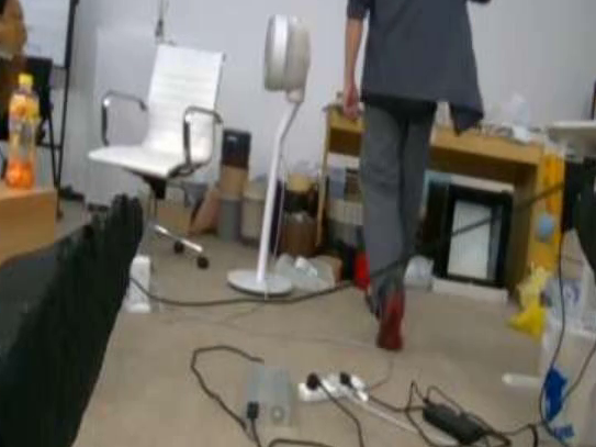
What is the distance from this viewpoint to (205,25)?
4060mm

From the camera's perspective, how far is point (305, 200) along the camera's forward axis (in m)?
3.305

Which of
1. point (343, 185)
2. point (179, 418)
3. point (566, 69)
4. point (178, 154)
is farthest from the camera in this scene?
point (566, 69)

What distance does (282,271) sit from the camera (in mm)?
2711

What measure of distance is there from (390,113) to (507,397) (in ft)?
3.104

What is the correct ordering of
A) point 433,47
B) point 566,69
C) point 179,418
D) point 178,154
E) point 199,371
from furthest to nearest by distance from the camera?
point 566,69, point 178,154, point 433,47, point 199,371, point 179,418

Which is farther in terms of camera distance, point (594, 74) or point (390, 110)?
point (594, 74)

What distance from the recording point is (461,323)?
2.585 metres

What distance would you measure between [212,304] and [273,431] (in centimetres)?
94.5

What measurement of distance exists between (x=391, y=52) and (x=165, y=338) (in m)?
1.207

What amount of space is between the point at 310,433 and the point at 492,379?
0.873 meters

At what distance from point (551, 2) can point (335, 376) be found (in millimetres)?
3619

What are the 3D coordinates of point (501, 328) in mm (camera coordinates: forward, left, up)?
(2616, -1014, -391)

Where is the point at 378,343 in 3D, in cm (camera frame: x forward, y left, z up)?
(207.2, -31.6, -34.7)

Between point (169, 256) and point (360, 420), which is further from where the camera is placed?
point (169, 256)

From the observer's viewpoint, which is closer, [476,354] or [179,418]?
[179,418]

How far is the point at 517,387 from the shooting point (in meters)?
1.877

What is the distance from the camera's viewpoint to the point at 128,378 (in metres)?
1.521

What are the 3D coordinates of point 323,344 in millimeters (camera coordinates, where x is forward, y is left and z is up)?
(2009, -100, -338)

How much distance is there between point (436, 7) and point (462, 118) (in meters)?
0.356

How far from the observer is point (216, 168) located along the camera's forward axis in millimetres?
3786

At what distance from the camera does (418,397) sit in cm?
166.7

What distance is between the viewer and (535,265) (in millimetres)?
3377
